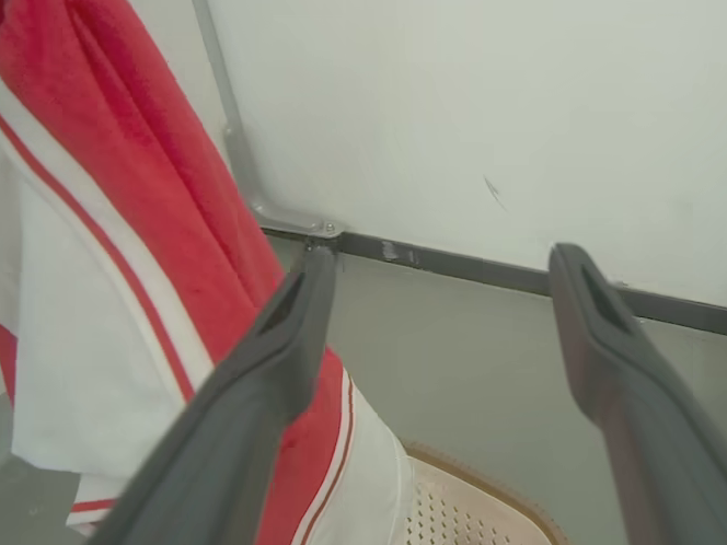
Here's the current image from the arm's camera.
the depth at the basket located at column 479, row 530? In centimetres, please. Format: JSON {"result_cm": 49.1}
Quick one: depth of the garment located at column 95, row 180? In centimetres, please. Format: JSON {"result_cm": 17.4}
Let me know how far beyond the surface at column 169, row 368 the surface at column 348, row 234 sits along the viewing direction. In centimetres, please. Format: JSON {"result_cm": 84.8}
